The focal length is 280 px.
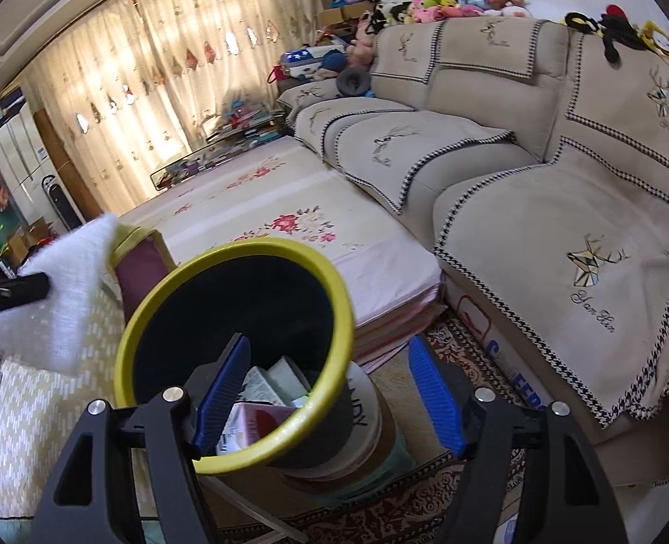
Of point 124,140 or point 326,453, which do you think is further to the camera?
point 124,140

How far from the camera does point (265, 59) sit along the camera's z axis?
6.762 feet

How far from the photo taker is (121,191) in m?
2.176

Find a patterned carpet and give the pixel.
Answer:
(377, 527)

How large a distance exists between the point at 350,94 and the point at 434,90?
70.7 cm

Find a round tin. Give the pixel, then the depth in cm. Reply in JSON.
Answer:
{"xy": [363, 426], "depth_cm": 37.1}

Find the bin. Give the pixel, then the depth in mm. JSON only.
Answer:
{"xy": [157, 298], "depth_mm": 269}

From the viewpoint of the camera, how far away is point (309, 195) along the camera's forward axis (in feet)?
4.461

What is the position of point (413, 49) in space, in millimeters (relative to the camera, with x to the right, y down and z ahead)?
(469, -1291, 1218)

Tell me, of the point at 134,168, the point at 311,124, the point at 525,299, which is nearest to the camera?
the point at 525,299

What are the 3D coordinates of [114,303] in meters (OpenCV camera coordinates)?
(-0.288, 0.042, 0.286)

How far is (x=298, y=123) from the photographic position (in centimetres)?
170.1

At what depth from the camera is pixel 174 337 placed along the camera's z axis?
283 mm

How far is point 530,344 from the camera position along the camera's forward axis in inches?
18.92

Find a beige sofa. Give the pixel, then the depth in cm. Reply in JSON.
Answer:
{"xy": [560, 206], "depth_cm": 49.5}

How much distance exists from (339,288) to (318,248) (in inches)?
32.34

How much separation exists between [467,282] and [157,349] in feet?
2.266

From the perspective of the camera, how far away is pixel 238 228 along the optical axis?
4.225 ft

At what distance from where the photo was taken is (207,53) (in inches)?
71.70

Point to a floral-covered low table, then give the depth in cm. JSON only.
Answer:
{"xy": [285, 206], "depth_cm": 132.1}

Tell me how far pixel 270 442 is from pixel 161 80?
9.783 ft

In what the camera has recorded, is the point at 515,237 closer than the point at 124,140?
Yes
